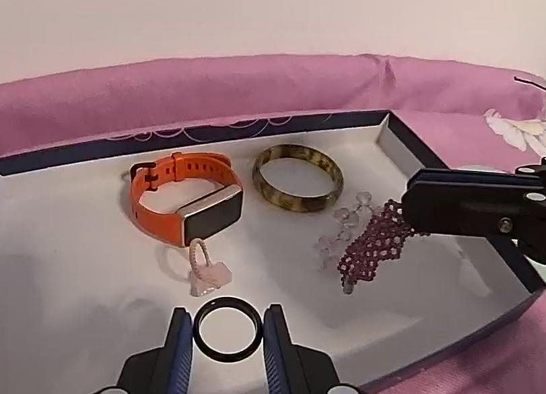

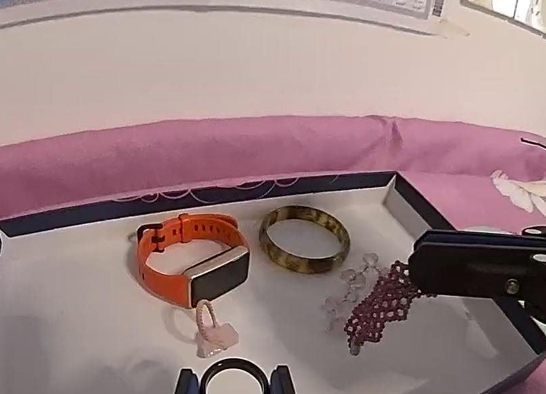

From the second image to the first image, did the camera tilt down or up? down
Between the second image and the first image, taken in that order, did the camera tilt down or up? down
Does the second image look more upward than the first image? yes
